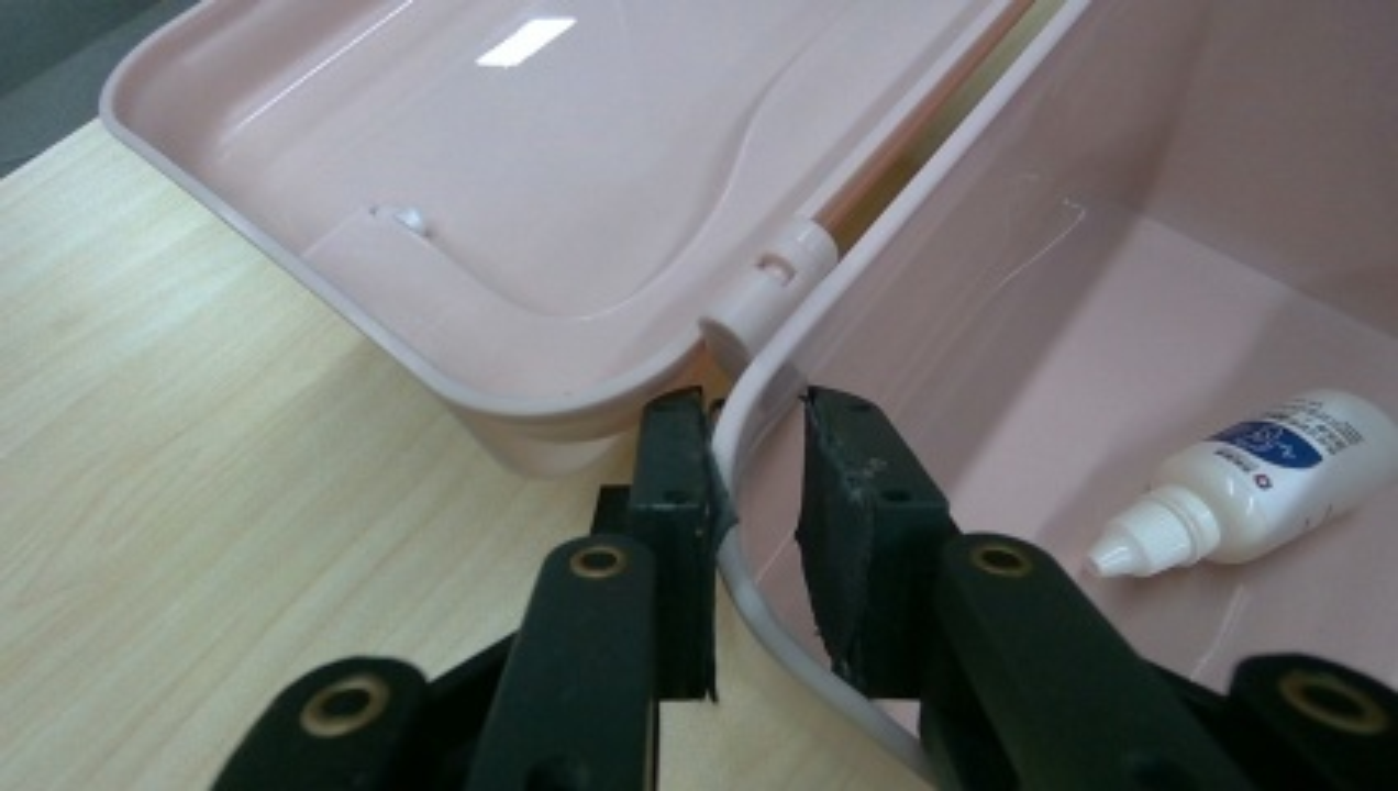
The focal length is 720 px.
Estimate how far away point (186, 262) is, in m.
0.257
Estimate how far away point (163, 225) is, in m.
0.265
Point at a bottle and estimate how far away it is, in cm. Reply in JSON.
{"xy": [1287, 469], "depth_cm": 17.8}
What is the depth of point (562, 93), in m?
0.161
